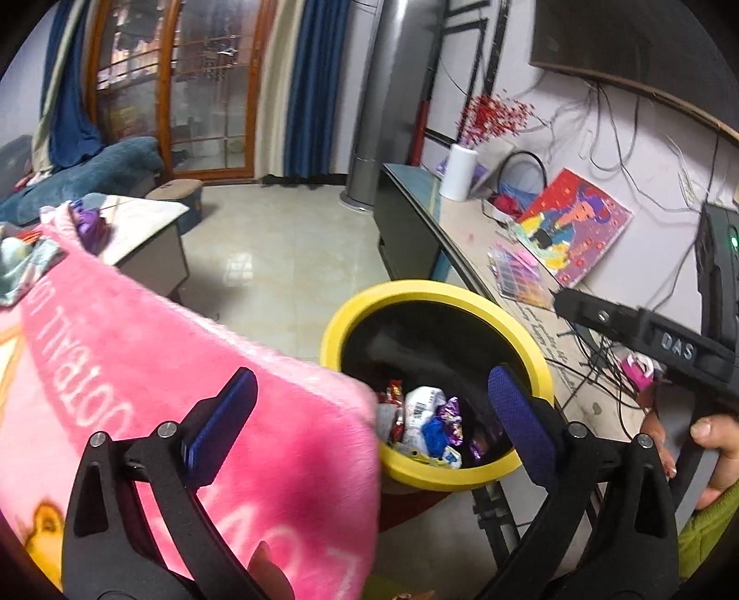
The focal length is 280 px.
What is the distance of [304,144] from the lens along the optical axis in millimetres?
1688

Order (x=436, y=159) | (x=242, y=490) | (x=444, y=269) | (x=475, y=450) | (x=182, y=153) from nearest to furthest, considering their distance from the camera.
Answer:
(x=242, y=490), (x=475, y=450), (x=444, y=269), (x=436, y=159), (x=182, y=153)

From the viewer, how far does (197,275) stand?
3.552 ft

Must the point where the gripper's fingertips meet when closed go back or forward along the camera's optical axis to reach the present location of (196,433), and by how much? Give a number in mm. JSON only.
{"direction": "back", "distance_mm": 67}

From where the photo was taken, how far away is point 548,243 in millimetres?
687

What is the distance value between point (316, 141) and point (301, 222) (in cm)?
67.7

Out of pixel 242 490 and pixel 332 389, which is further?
pixel 332 389

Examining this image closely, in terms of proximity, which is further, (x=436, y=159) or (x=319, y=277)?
(x=436, y=159)

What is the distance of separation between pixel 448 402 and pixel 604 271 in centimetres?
59.8

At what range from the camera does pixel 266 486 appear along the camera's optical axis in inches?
5.18

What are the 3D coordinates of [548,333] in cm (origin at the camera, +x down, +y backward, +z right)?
(7.8, -47.7, 35.3)

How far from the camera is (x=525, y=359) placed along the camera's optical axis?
32.3 centimetres

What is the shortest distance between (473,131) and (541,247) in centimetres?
48.5

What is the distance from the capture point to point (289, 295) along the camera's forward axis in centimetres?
109.3

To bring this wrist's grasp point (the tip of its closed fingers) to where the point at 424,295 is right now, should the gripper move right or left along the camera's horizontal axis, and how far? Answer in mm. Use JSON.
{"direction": "right", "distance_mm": 76}

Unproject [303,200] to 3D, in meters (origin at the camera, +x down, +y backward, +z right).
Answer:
(-0.623, -1.794, -0.440)

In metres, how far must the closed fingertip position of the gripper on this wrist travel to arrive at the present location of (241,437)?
0.102

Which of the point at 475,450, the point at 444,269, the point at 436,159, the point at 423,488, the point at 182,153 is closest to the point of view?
the point at 423,488

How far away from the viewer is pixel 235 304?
1.002 m

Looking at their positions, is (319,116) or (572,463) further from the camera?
(319,116)

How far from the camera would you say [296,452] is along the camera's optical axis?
153 mm

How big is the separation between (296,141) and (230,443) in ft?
6.510

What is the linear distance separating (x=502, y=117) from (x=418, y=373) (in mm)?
851

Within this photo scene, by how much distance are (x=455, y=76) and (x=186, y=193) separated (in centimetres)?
160.9

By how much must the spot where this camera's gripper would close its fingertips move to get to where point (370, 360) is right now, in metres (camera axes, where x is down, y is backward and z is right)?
(0.062, -0.276, 0.002)

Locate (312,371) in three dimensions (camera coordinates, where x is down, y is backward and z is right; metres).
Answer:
(0.058, -0.204, -0.042)

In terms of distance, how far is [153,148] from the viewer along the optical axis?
1456mm
